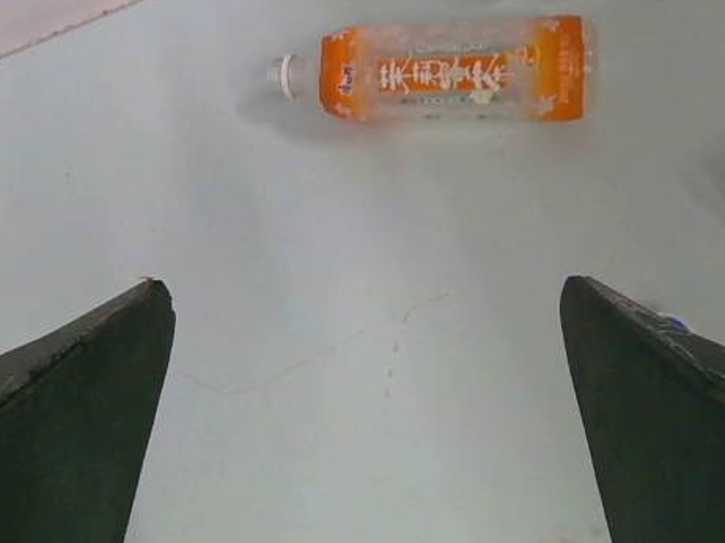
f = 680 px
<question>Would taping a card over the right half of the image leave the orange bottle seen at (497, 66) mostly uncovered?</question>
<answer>no</answer>
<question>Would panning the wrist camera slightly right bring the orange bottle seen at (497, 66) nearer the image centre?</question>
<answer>yes</answer>
